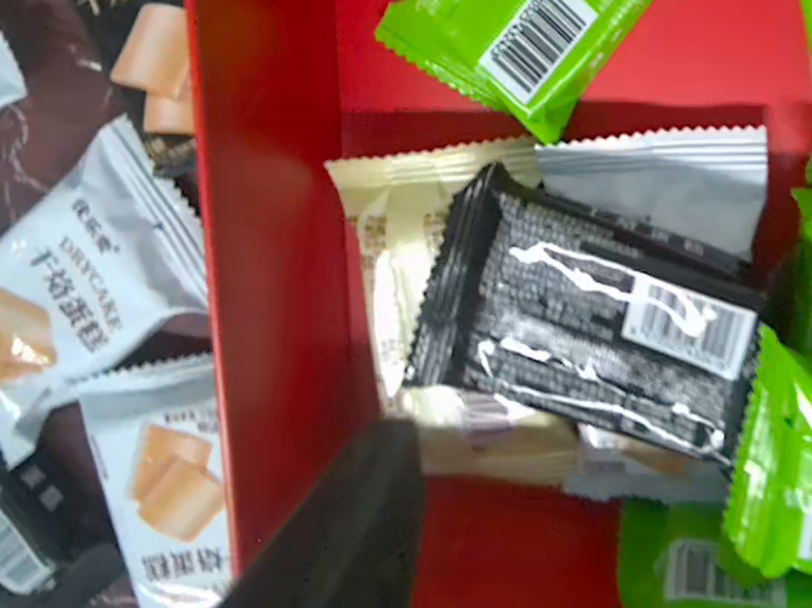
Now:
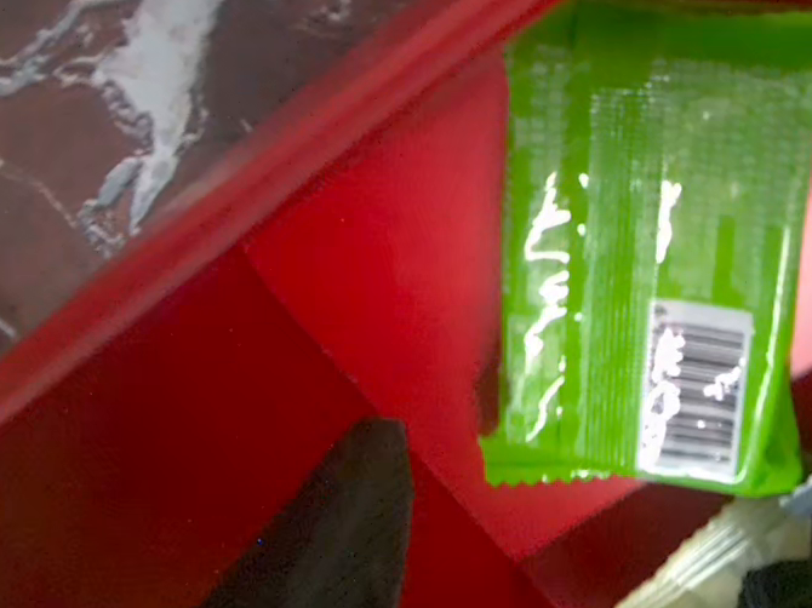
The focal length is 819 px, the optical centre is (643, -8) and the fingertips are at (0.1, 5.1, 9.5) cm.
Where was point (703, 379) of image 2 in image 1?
[546, 35]
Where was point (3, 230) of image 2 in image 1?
out of view
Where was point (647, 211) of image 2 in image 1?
out of view
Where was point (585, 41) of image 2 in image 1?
out of view
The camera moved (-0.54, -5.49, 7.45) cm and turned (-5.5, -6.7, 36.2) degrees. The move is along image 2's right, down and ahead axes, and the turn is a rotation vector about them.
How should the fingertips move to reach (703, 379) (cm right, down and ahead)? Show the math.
In image 1: (546, 35)
Lens distortion: small
Corrected for the turn = (546, 35) rotated by (5.5, 6.7, -36.2) degrees = (656, -19)
Shift in y = -19 - 379 = -398 px
Pixels from centre = -19 - (-8) = -11 px
Depth = (focal length · move down - pixels from centre · move ahead) / shift = (819 · (-5.49) - (-11) · 7.45) / (-398) = (-4496.31 - (-81.95)) / (-398) = -4414.36 / (-398) = 11.1 cm
Right of the camera ≈ 0.8 cm
Down from the camera ≈ 4.9 cm
From the fingertips = (right, down, depth) - fingertips = (0.8, 4.9, 11.1) - (0.1, 5.1, 9.5) = (0.7, -0.2, 1.6) cm
Between the fingers? maybe
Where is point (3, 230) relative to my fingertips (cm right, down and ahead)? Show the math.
In image 1: out of view, so can't triangulate
Depth ≈ 14.2 cm
Right of the camera ≈ -11.1 cm
Down from the camera ≈ 3.9 cm
From the fingertips = (right, down, depth) - fingertips = (-11.1, 3.9, 14.2) - (0.1, 5.1, 9.5) = (-11.2, -1.2, 4.7) cm
Between the fingers? no
